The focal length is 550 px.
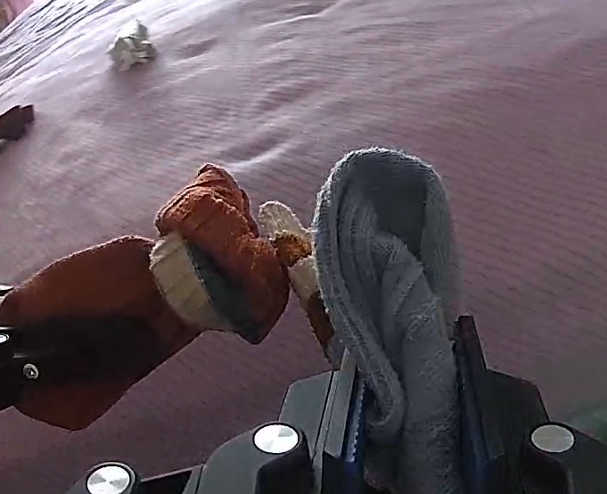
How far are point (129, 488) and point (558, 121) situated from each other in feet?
0.740

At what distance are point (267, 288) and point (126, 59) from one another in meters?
0.377

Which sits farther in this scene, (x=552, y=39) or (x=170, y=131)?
(x=170, y=131)

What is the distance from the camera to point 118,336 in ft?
0.511

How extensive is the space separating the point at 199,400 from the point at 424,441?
5.24 inches

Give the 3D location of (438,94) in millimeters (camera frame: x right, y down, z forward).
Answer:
(66, -76, 259)

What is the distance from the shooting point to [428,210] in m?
0.116

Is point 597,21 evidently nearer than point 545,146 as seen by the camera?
No

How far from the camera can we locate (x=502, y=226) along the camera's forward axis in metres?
0.211

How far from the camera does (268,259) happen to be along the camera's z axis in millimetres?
147

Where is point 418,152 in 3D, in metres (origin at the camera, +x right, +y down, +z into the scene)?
(0.051, -0.043, 0.240)

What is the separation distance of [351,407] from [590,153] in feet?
0.579

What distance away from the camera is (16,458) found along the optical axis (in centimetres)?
21.9

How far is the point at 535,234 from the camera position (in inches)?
8.10

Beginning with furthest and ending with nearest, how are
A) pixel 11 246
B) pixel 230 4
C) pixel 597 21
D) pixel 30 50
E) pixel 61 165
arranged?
pixel 30 50 → pixel 230 4 → pixel 61 165 → pixel 11 246 → pixel 597 21

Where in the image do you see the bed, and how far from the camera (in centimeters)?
(586, 29), 24.9 centimeters

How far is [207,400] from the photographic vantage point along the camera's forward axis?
0.684ft

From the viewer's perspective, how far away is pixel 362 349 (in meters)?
0.103
